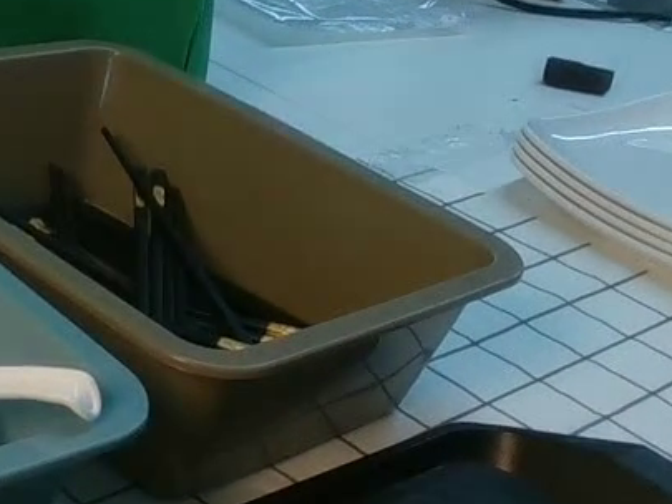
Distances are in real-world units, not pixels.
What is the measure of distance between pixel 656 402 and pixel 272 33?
523mm

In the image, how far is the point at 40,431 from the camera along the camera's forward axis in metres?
0.484

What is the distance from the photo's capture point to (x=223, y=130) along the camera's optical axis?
799 mm

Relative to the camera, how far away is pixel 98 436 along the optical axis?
49.0cm

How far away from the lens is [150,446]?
0.600 metres

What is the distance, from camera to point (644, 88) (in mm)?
1290

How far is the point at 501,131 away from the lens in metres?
1.127

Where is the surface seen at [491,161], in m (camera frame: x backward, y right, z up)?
(-1.066, 0.107, 0.063)

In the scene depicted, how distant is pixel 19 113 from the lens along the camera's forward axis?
0.792 meters

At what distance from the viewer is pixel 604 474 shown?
0.679 metres

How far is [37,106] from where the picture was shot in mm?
801

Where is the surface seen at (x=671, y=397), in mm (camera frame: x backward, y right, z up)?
(-816, 173, -76)

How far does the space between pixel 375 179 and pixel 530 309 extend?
161 mm

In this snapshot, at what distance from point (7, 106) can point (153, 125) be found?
3.32 inches

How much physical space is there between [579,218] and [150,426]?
1.496ft

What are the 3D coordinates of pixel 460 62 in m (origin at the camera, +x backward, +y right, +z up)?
(-1.253, 0.101, 0.156)
